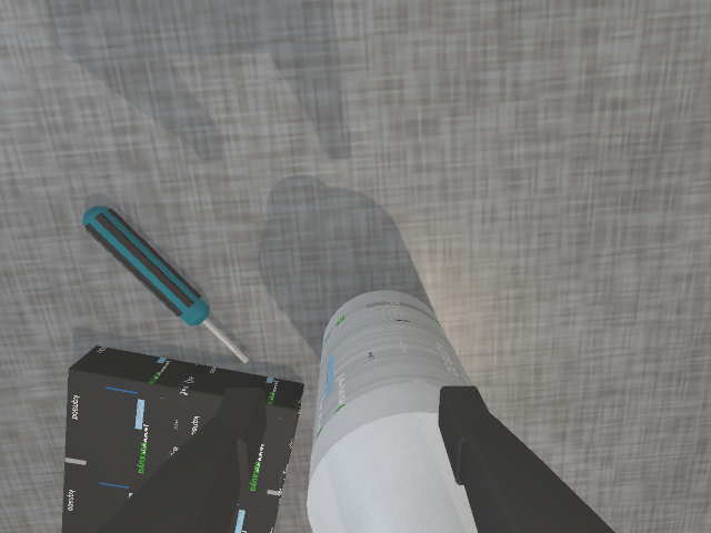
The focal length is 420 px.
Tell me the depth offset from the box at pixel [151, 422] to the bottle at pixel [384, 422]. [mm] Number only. -93
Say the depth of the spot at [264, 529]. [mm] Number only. 239
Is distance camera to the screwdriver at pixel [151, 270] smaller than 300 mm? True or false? true
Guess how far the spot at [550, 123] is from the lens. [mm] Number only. 205
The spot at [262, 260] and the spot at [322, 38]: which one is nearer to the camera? spot at [322, 38]
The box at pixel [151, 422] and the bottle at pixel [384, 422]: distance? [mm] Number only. 151
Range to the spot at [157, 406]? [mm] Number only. 214
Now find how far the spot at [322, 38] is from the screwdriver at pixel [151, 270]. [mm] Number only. 137
